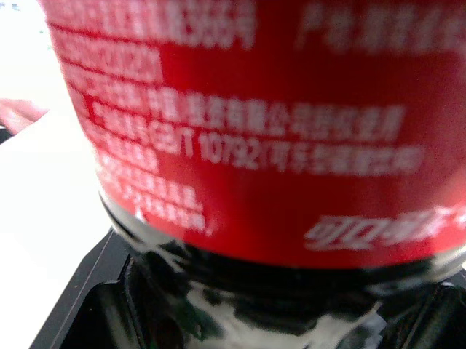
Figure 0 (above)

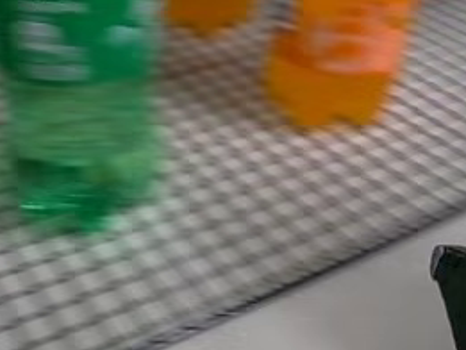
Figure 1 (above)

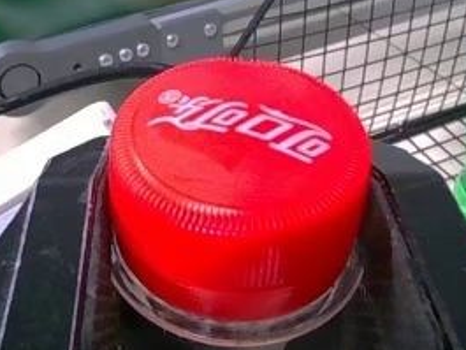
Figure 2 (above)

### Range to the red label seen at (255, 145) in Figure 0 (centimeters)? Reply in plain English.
The red label seen at (255, 145) in Figure 0 sits 4.3 cm from the camera.

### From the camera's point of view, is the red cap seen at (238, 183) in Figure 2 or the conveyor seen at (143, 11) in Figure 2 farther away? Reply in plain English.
Comparing the conveyor seen at (143, 11) in Figure 2 with the red cap seen at (238, 183) in Figure 2, the object at greater depth is the conveyor.

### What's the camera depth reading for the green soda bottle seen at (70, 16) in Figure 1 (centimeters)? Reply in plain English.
The green soda bottle seen at (70, 16) in Figure 1 lies at roughly 21.8 cm from the camera.

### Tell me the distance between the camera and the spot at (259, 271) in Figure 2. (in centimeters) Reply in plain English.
The estimated depth of the spot at (259, 271) in Figure 2 from the camera is 7.0 cm.

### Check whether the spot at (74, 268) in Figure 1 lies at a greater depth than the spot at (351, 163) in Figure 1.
no

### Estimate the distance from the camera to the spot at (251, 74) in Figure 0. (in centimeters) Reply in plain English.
Looking through the camera, the spot at (251, 74) in Figure 0 is about 3.9 cm away.

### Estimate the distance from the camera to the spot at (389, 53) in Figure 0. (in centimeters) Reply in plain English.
The estimated depth of the spot at (389, 53) in Figure 0 from the camera is 3.6 cm.

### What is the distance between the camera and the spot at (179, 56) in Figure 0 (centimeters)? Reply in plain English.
The spot at (179, 56) in Figure 0 is at a depth of 4.0 cm.

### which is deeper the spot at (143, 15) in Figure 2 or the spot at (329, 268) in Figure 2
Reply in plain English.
Of the spot at (143, 15) in Figure 2 and the spot at (329, 268) in Figure 2, the more remote from the camera is the spot at (143, 15) in Figure 2.

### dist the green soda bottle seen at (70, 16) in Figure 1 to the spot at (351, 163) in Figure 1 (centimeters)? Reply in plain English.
As the crow flies, the green soda bottle seen at (70, 16) in Figure 1 to the spot at (351, 163) in Figure 1 is 15.9 cm.

